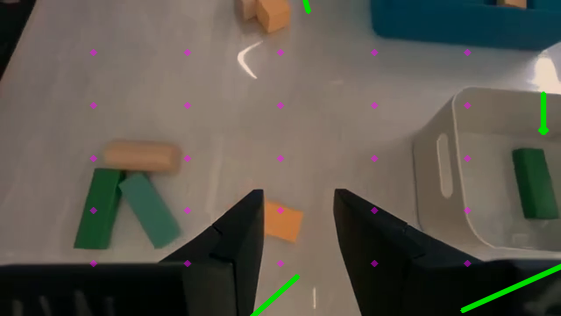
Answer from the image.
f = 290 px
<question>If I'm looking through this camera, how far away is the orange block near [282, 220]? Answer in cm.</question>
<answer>26.7</answer>
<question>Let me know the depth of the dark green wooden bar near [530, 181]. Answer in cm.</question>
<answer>28.8</answer>
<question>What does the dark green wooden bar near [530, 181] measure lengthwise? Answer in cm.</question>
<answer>7.4</answer>
